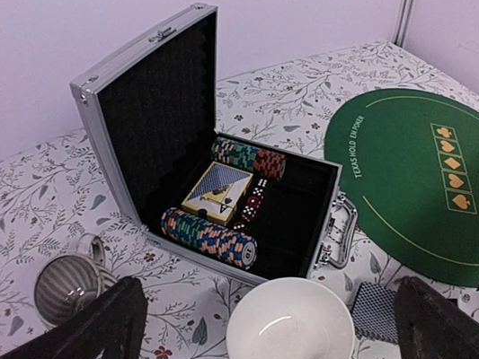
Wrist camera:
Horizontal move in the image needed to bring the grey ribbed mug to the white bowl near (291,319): right.
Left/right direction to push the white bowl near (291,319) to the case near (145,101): left.
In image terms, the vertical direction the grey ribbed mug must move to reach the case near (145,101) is up.
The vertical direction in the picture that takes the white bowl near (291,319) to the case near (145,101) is up.
